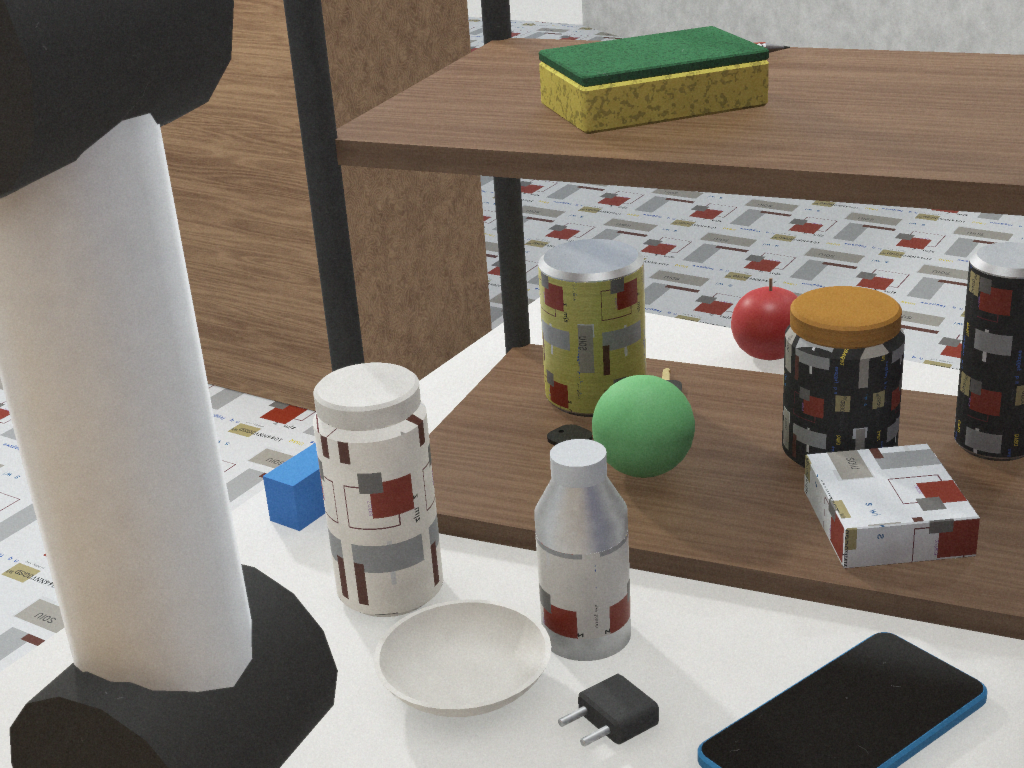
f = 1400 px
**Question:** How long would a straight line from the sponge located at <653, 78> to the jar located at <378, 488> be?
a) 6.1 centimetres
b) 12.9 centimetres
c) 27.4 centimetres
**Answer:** c) 27.4 centimetres

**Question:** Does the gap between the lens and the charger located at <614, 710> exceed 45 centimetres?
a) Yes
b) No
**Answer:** a) Yes

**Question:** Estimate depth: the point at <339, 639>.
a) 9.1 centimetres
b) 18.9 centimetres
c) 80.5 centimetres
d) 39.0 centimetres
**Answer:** c) 80.5 centimetres

